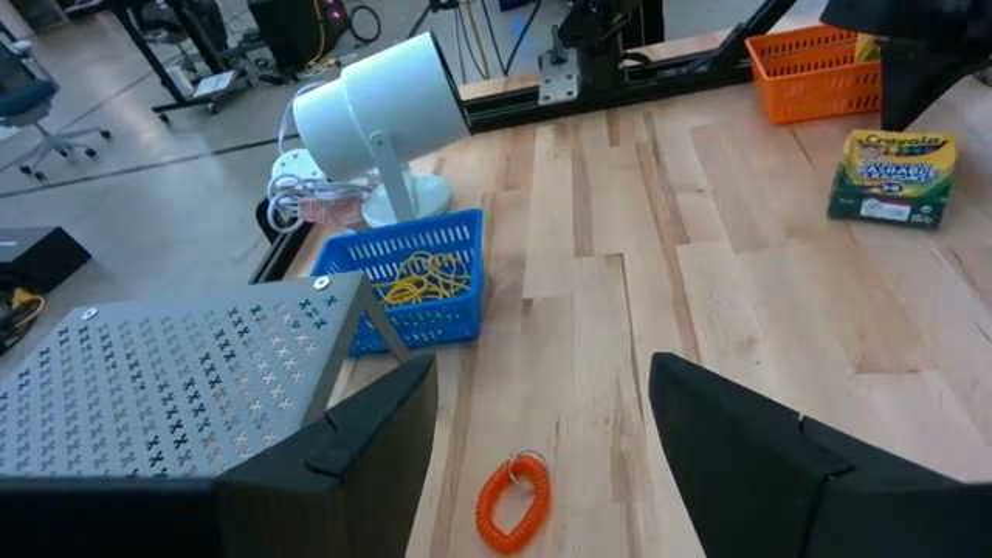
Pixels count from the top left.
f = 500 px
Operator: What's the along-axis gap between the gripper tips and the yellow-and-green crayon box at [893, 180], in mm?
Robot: It's 287 millimetres.
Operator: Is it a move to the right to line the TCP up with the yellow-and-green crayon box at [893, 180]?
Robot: yes
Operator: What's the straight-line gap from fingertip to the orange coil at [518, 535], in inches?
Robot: I estimate 8.5 inches.
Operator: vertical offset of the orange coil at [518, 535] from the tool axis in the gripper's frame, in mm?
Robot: The gripper should go 177 millimetres down.
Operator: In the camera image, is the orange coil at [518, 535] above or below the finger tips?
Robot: In the camera image, the orange coil at [518, 535] is below the finger tips.
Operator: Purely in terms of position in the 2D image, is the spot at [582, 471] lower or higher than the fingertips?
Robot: The spot at [582, 471] is lower in the 2D image.
